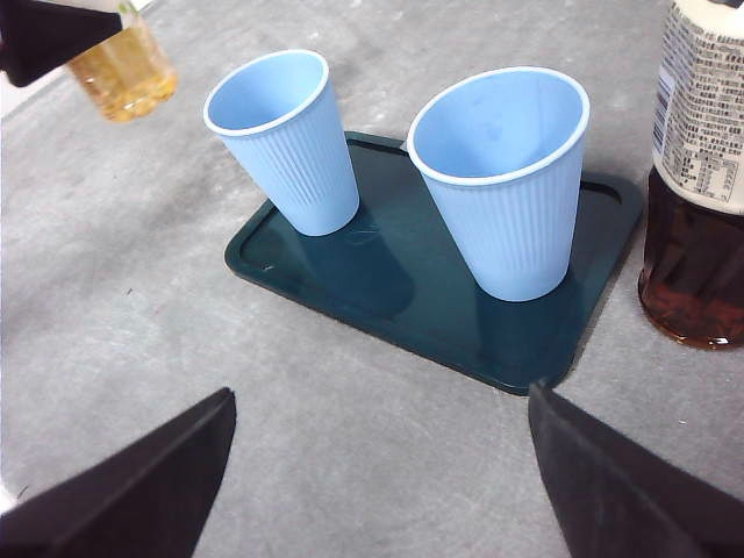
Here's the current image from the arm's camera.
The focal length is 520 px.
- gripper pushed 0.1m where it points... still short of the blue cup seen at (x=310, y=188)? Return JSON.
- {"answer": true}
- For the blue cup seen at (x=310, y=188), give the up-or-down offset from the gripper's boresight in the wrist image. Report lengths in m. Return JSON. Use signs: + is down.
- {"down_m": -0.001}
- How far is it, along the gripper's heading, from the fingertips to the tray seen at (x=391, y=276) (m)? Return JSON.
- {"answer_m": 0.219}
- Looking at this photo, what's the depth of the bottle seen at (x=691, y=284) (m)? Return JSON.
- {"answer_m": 0.235}
